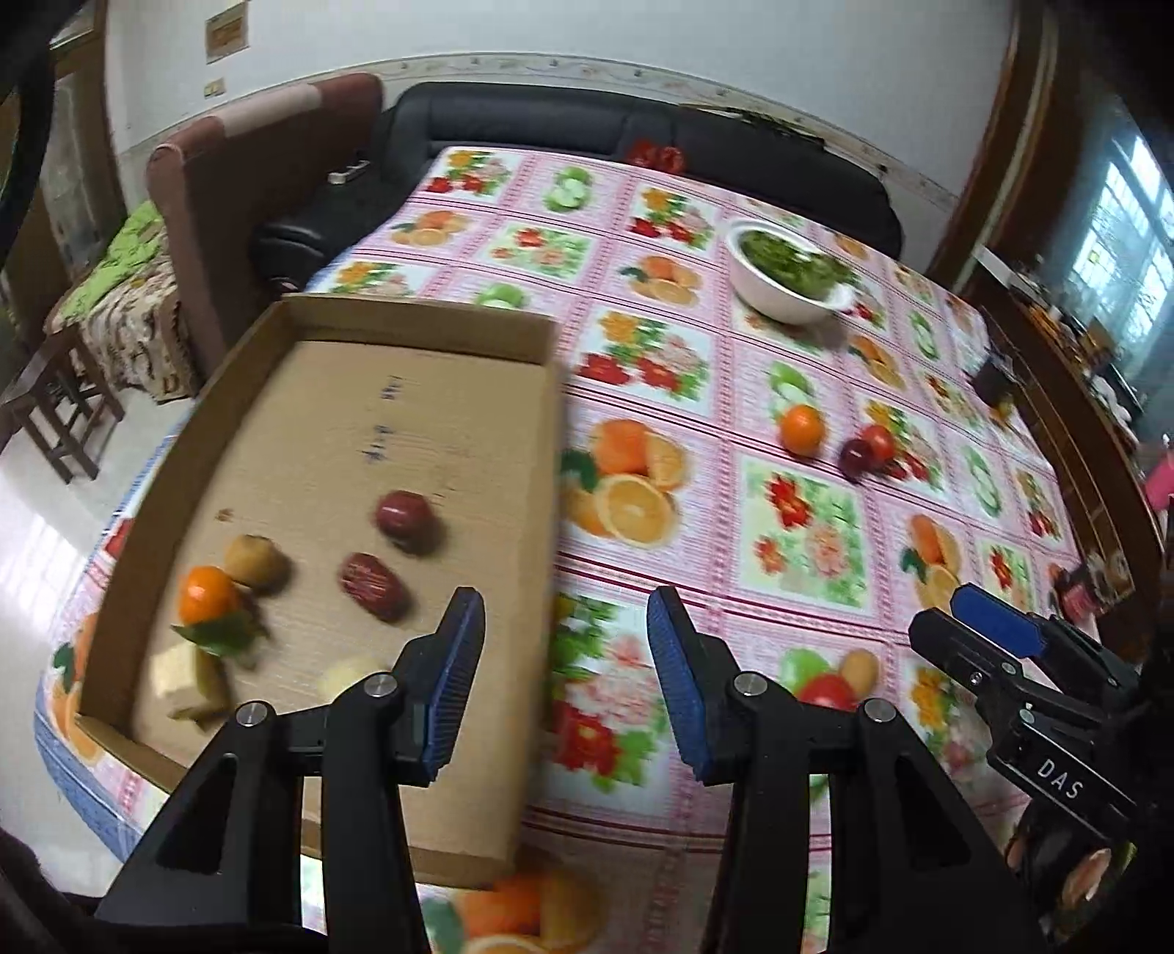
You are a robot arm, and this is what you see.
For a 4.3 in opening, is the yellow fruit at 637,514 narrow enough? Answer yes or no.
Yes.
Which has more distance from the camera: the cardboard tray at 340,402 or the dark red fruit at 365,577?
The cardboard tray.
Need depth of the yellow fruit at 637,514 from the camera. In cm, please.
Roughly 24.3 cm.
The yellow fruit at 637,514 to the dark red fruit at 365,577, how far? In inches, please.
Roughly 5.6 in.
